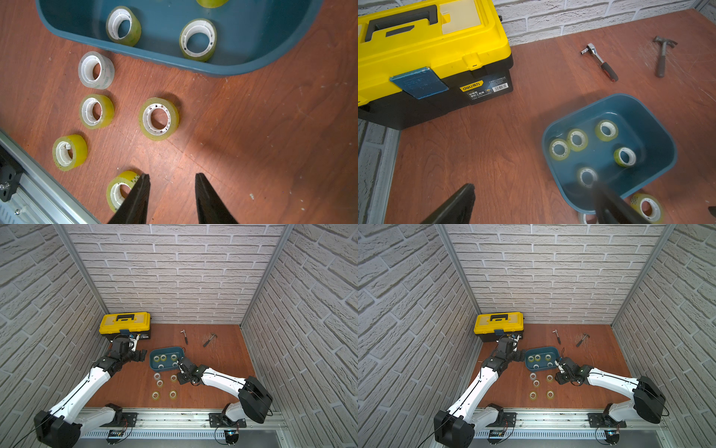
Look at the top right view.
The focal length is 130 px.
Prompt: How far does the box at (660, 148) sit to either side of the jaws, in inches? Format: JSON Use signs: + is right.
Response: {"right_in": 10.4}

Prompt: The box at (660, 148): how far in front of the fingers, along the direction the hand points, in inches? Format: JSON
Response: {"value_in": 5.6}

